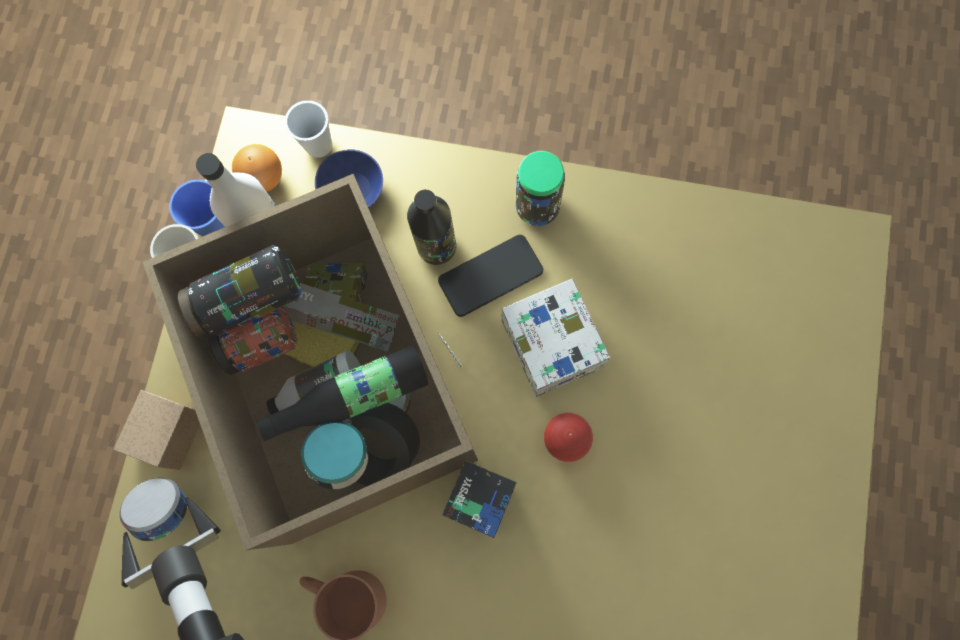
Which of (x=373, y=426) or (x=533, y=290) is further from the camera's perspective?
(x=533, y=290)

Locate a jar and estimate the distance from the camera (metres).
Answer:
(254, 342), 1.107 metres

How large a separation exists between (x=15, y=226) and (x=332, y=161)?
1.152 m

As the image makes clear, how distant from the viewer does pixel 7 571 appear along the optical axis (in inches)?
71.99

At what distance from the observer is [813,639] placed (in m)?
1.151

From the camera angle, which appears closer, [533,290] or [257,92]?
[533,290]

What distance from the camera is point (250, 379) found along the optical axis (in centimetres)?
125.8

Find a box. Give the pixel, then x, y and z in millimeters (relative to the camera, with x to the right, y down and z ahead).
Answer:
(158, 431), at (-457, 158, 1163)

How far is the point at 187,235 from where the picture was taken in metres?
1.232

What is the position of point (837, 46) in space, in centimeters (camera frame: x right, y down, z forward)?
(90.4, -69.2, 207.0)

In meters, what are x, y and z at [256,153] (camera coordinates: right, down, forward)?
(-0.347, -0.259, 1.272)

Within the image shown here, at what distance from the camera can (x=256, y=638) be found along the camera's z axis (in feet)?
3.848

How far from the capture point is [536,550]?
3.903 feet

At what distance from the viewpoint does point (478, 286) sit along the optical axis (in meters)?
1.276

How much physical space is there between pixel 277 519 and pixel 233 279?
34.5 centimetres

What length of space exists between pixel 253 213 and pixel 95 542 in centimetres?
111.3

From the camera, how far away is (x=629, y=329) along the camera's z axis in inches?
49.68

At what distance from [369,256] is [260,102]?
38.61 inches

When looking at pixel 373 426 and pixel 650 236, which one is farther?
pixel 650 236
